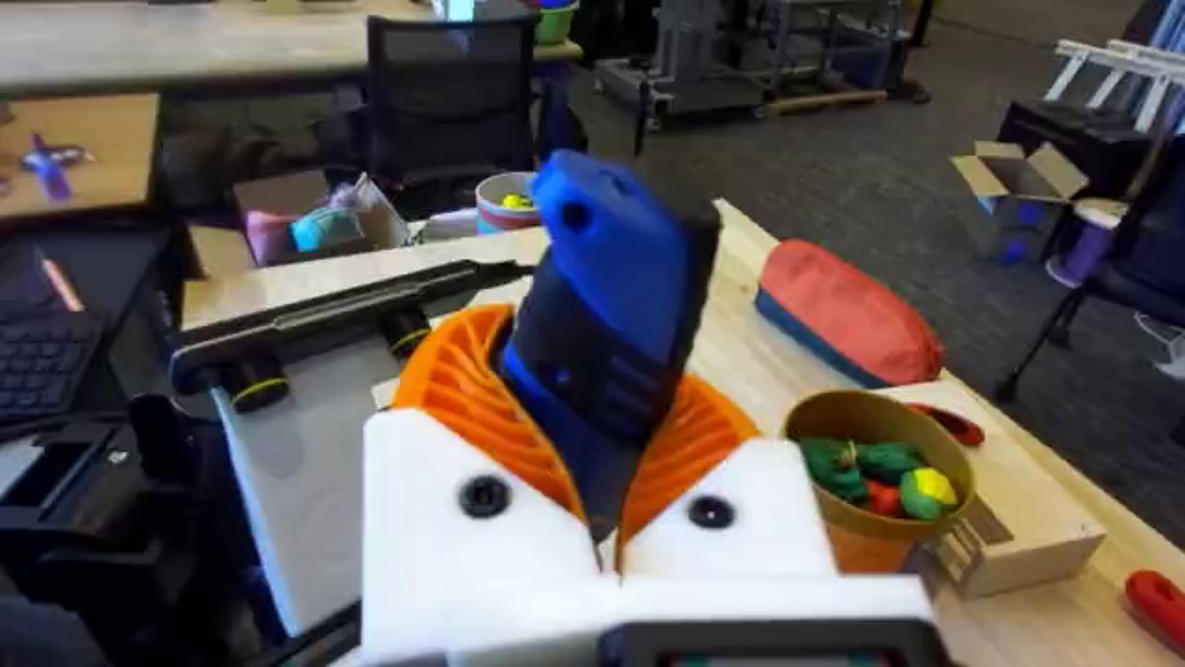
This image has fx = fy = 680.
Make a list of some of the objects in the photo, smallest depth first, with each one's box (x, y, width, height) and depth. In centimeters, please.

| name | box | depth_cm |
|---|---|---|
| cardboard box | [878, 380, 227, 217] | 51.3 |
| green toy vegetable | [800, 437, 68, 67] | 52.5 |
| green toy vegetable | [857, 441, 67, 44] | 53.7 |
| brown bowl | [783, 391, 193, 150] | 57.0 |
| black keyboard | [0, 313, 104, 108] | 64.8 |
| red pencil case | [755, 241, 187, 146] | 73.1 |
| white bucket | [476, 172, 65, 61] | 107.7 |
| cardboard box | [233, 170, 176, 95] | 114.2 |
| black office chair | [367, 15, 168, 200] | 190.8 |
| cardboard box | [952, 141, 137, 122] | 275.1 |

